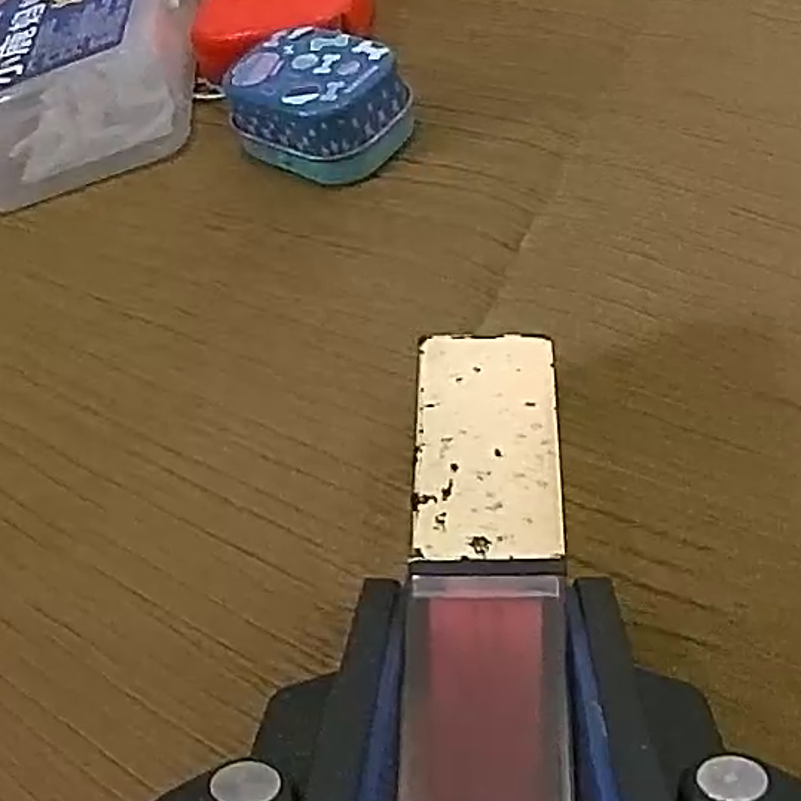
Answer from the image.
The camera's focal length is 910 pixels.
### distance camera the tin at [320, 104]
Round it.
17 cm.

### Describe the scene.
A dark gripper holds a clear tube with pinkish-red contents and a worn, pale gold cap above a brown wood-grain surface. At the upper left are a translucent plastic container with a dark blue label, a bright red object and a small blue patterned tin.

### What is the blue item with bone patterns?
A small lidded tin

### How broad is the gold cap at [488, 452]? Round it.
2 cm.

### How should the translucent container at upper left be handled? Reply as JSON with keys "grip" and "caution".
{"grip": "hold gently by opposite sides", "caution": "avoid squeezing the thin plastic or tipping out the contents"}

